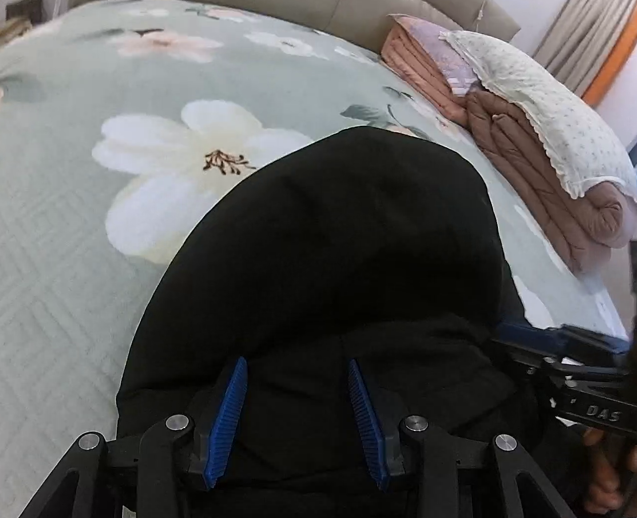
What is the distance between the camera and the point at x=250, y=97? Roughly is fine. 29 centimeters
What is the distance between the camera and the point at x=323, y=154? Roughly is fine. 12 centimeters
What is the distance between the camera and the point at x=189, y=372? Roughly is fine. 10 centimeters
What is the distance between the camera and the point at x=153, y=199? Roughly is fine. 16 centimeters
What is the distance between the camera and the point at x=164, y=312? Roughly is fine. 10 centimeters
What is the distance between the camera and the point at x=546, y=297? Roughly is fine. 33 centimeters
